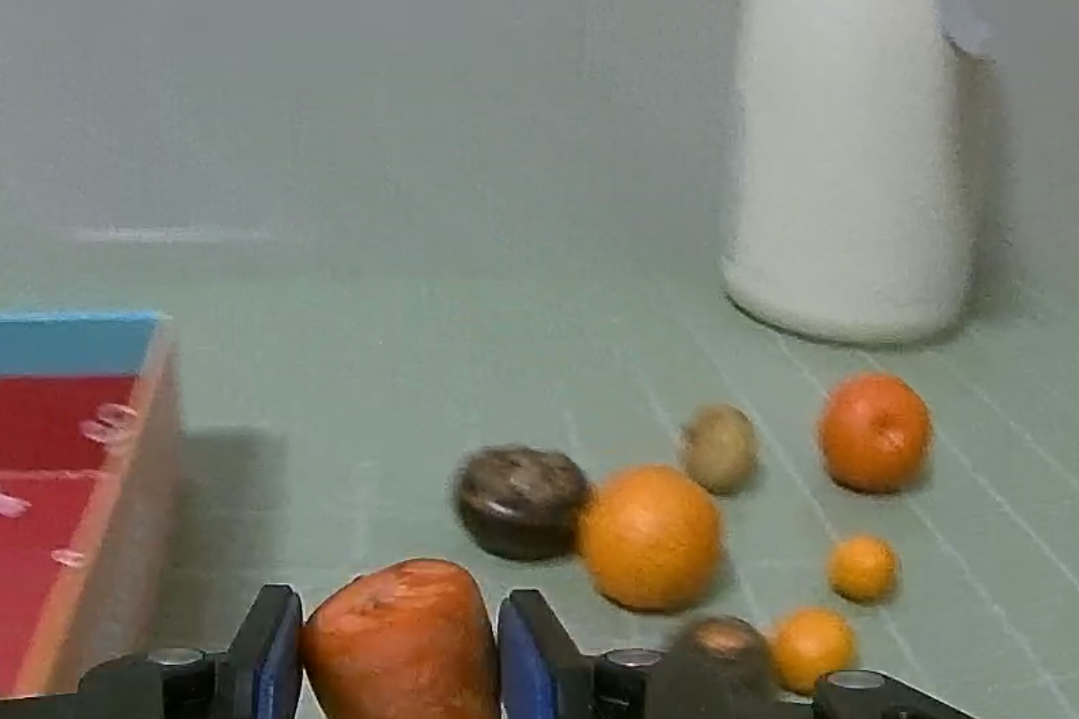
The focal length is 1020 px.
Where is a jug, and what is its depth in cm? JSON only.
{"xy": [852, 224], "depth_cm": 40.0}
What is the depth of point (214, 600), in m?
0.266
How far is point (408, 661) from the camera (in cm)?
12.6
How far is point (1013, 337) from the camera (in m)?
0.430
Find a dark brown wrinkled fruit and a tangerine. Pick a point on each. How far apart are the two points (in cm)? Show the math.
Dark brown wrinkled fruit: pixel (521, 500), depth ≈ 27.4 cm
Tangerine: pixel (648, 532), depth ≈ 24.4 cm
Gap in the image plane ≈ 2.9 cm
Depth gap = 27.4 − 24.4 = 3.0 cm
Straight-line distance = √(gap in the image plane² + depth gap²) = √(2.9² + 3.0²) = 4.2 cm
